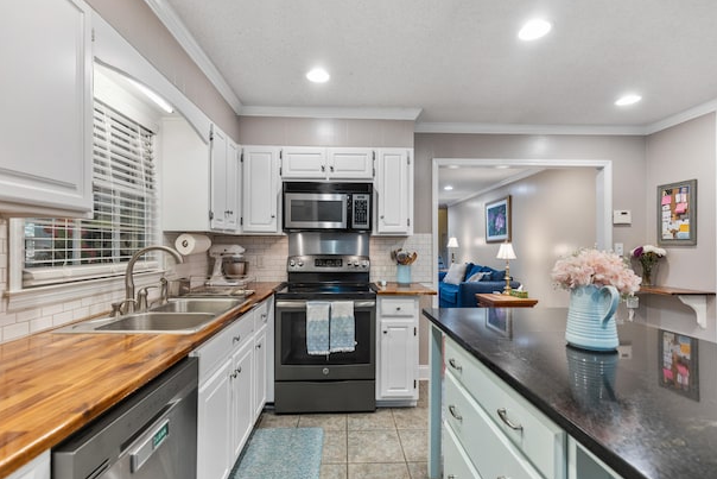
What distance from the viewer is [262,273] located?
10.5 feet

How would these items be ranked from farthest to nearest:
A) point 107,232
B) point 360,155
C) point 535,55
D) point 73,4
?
1. point 360,155
2. point 535,55
3. point 107,232
4. point 73,4

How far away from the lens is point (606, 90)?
274cm

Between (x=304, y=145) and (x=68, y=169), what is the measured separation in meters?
2.15

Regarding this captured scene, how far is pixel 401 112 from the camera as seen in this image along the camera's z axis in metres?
3.09

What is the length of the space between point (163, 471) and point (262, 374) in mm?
1456

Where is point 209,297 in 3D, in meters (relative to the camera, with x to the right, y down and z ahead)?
(-0.96, 0.38, 2.20)

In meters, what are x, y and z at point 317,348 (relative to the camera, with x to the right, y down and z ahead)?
(-0.31, 0.83, 2.59)

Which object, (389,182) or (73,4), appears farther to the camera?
(389,182)

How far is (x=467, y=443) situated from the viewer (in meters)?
1.28

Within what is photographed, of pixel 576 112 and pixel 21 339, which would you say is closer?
pixel 21 339

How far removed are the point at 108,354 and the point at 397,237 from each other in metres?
2.55

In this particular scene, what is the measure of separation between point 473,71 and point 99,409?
2713 millimetres

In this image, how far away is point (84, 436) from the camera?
743 mm

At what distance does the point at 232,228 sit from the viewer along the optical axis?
8.92ft

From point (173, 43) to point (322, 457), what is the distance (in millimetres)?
2587

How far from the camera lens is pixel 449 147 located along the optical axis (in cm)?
353

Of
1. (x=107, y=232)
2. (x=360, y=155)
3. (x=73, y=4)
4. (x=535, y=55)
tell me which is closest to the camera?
(x=73, y=4)

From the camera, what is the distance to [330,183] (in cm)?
302

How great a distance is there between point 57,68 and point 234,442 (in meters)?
1.81

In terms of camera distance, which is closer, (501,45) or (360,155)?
(501,45)

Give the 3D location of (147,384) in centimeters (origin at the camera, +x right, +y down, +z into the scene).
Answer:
(-62, 43, 100)

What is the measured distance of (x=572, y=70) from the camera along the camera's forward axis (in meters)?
2.43
